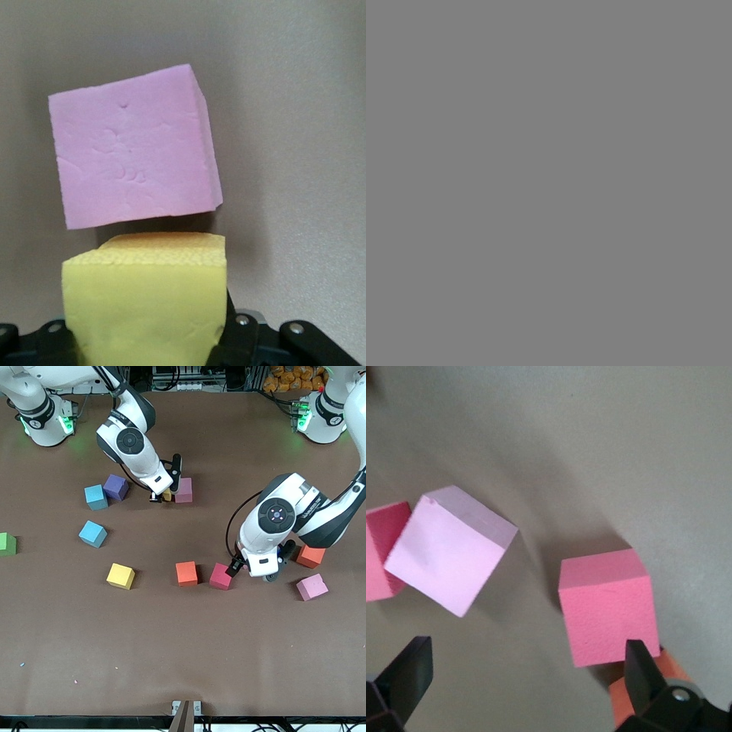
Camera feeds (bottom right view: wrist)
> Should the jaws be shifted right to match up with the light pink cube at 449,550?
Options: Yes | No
No
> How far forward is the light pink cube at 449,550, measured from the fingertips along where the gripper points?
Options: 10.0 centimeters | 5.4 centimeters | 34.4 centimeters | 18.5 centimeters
5.4 centimeters
